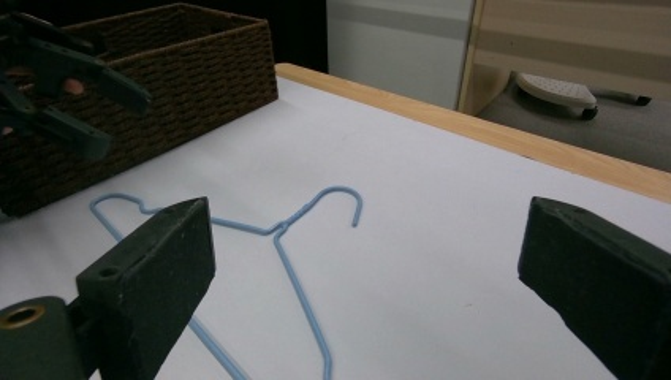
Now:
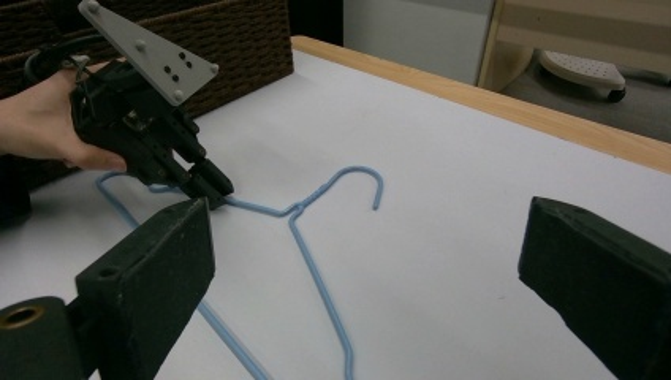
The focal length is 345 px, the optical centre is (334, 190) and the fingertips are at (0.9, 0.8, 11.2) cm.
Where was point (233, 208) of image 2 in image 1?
[220, 227]
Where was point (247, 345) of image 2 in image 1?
[232, 355]
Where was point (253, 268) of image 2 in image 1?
[239, 283]
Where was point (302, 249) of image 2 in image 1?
[286, 264]
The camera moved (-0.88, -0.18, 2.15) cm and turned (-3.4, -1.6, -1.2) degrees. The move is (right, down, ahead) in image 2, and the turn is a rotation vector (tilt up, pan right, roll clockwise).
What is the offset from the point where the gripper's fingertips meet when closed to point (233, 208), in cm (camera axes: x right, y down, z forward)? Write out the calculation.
Match in image 1: (220, 227)
Lens distortion: small
Corrected for the turn = (220, 227) rotated by (3.4, 1.6, 1.2) degrees = (231, 204)
Shift in y = 204 − 208 = -4 px, too small to triangulate
Depth ≈ 31.4 cm
Right of the camera = (x − centre x) × depth ÷ focal length = (233 − 334) × 31.4 ÷ 345 = -9.2 cm
Down from the camera = (y − centre y) × depth ÷ focal length = (208 − 190) × 31.4 ÷ 345 = 1.6 cm
Offset = (right, down, depth) − fingertips = (-9.2, 1.6, 31.4) − (0.9, 0.8, 11.2) = (-10.1, 0.8, 20.2) cm
Between the fingers? no
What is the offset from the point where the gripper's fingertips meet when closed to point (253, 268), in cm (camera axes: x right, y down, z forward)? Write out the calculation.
Match in image 1: (239, 283)
Lens distortion: small
Corrected for the turn = (239, 283) rotated by (3.4, 1.6, 1.2) degrees = (249, 259)
Shift in y = 259 − 268 = -9 px, too small to triangulate
Depth ≈ 26.4 cm
Right of the camera = (x − centre x) × depth ÷ focal length = (253 − 334) × 26.4 ÷ 345 = -6.2 cm
Down from the camera = (y − centre y) × depth ÷ focal length = (268 − 190) × 26.4 ÷ 345 = 6.0 cm
Offset = (right, down, depth) − fingertips = (-6.2, 6.0, 26.4) − (0.9, 0.8, 11.2) = (-7.1, 5.2, 15.2) cm
Between the fingers? no
